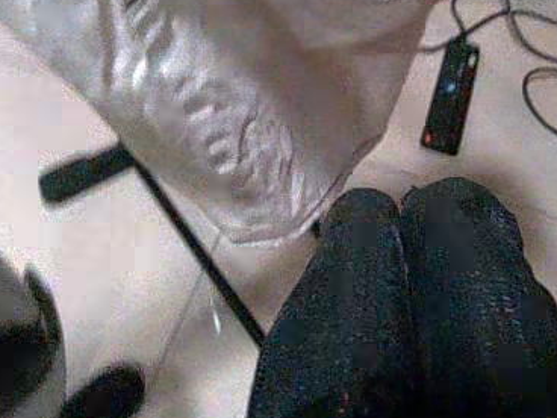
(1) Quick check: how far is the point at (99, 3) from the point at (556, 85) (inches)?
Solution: 35.9 inches
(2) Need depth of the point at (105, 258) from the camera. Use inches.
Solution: 33.7 inches
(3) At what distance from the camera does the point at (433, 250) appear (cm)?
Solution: 7.3 centimeters
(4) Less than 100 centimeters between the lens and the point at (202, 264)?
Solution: Yes
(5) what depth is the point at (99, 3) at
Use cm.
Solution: 27.6 centimeters
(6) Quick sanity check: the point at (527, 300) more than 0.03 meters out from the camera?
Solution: Yes
